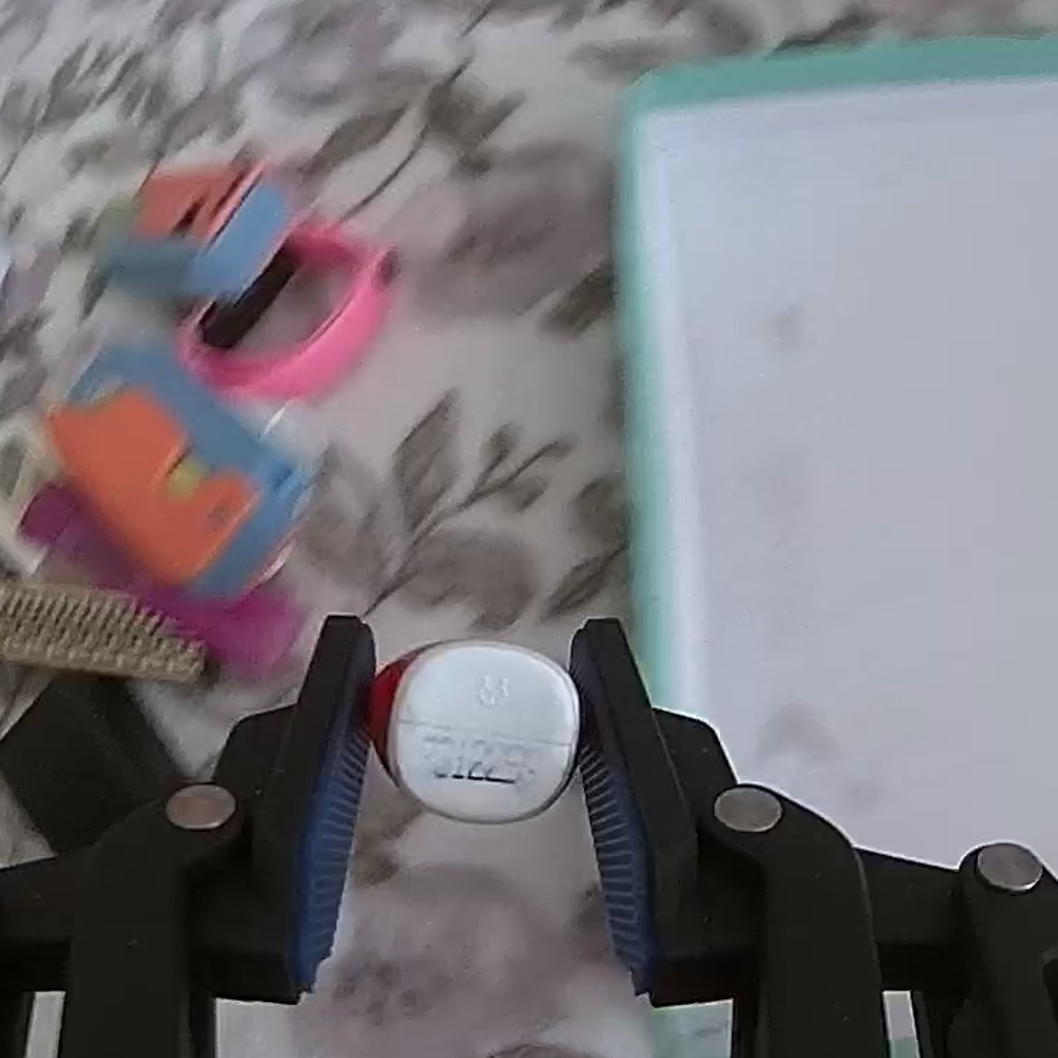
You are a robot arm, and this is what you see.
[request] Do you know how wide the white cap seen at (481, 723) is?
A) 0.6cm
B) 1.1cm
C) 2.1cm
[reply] C
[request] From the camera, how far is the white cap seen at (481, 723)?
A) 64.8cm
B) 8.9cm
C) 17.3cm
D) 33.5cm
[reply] B
